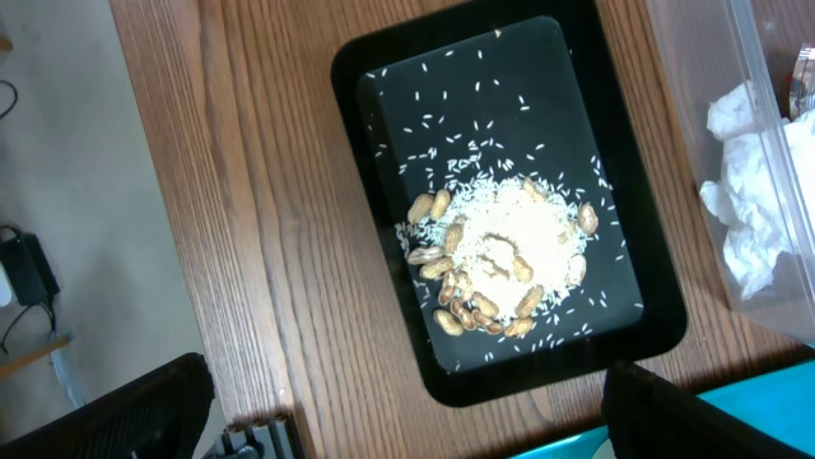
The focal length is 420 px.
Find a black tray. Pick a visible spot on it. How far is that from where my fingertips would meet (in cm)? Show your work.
Where the fingertips would meet: at (404, 377), depth ≈ 9.5 cm
Black tray: at (467, 378), depth ≈ 32.6 cm
Ahead = object depth − fingertip depth = 32.6 − 9.5 = 23.1 cm
Right of the fingertips ≈ 4.8 cm
Down from the fingertips ≈ 8.3 cm
Straight-line distance = √(ahead² + right² + down²) = √(23.1² + 4.8² + 8.3²) = 25.0 cm
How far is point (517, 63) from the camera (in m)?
0.317
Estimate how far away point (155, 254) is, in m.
1.180
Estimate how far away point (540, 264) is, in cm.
31.3
